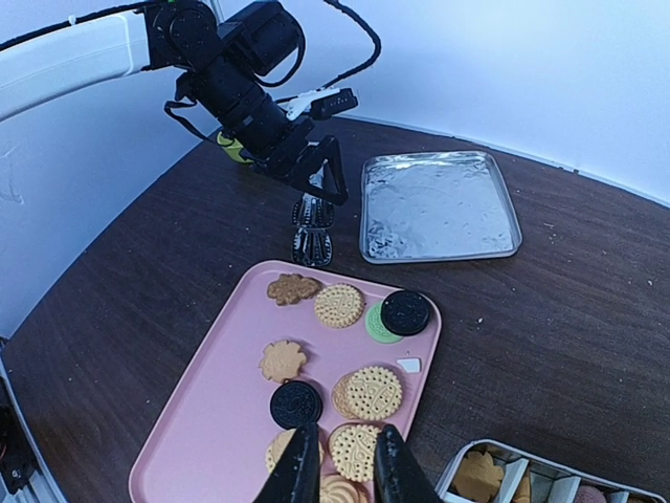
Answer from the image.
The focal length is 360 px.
Which is further into the scene, the spot at pixel column 394, row 96 or the spot at pixel column 153, row 258? Tell me briefly.

The spot at pixel column 394, row 96 is more distant.

How far back from the lens is the spot at pixel column 610, row 157? Tell me briefly.

It's roughly 40.7 centimetres from the lens.

the depth at the spot at pixel column 616, row 39? Tell me briefly.

29.3 centimetres.

Could you estimate how far the spot at pixel column 331, row 48 is from the camera? Tell me briefly.

The spot at pixel column 331, row 48 sits about 55.2 centimetres away.

Estimate the camera's range to the spot at pixel column 469, row 428. Tell me briefly.

Estimated at 25.9 centimetres.

Please report the distance between the lens and the spot at pixel column 606, row 69. Tell me briefly.

About 32.9 centimetres.

If I drew a straight line from the spot at pixel column 469, row 428 to the spot at pixel column 331, row 48, how long would it be? Tell me briefly.

Somewhere around 59.2 centimetres.

